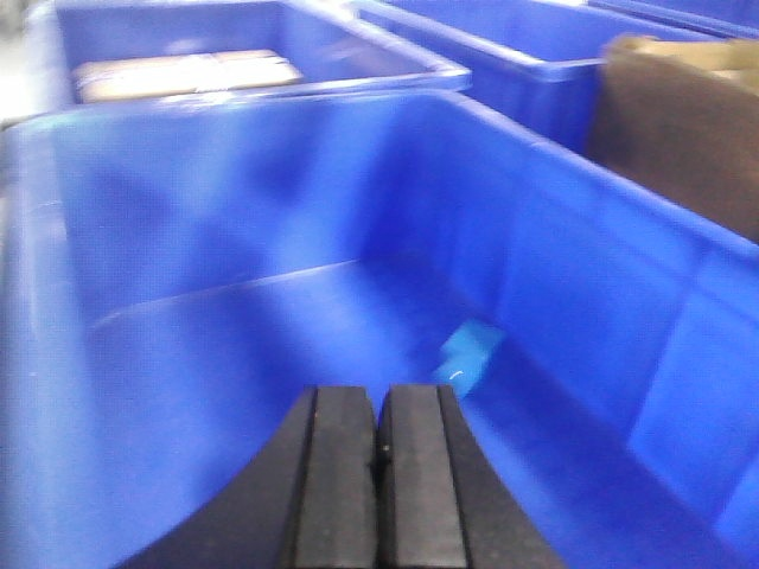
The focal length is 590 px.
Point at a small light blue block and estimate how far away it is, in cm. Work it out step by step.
Location: (471, 352)
Opposite edges: (445, 343), (488, 368)
Size in pixels = sqrt((488 - 445)^2 + (368 - 343)^2) = 50 px
True size ≈ 3.6 cm
Depth = focal length * true size / size in pixels = 590 * 3.6 / 50 = 42.5 cm
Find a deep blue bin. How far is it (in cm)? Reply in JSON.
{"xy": [618, 261], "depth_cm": 35.4}
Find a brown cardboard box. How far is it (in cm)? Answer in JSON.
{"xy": [682, 130], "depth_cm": 51.4}
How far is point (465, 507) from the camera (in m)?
0.081
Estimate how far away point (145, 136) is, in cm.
40.4
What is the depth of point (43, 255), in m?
0.302
